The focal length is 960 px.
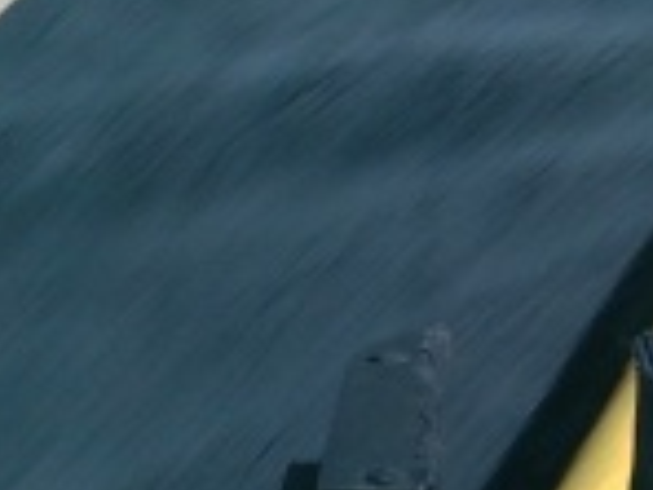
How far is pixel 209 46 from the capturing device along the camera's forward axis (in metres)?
0.24

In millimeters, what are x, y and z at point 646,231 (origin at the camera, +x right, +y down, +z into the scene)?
(61, -3, 178)

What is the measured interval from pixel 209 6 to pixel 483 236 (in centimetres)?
10.3

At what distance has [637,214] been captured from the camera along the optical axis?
0.18 meters

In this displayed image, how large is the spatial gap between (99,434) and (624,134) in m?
0.12

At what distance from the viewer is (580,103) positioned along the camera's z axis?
0.667ft

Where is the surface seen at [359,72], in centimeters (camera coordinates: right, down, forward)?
(0.8, -3.8, 22.3)

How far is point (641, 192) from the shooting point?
18.4 cm

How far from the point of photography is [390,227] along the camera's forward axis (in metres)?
0.19

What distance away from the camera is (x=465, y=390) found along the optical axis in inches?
6.46

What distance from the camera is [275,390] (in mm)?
173

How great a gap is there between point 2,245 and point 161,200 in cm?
3.3

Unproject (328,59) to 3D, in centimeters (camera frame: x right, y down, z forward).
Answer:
(0.2, -4.2, 22.7)

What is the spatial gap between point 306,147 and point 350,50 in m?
0.03

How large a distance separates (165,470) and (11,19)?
0.476 feet

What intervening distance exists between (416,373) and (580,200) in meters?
0.10

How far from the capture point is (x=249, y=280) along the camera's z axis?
19.1 cm

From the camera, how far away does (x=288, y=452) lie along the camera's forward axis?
164 mm
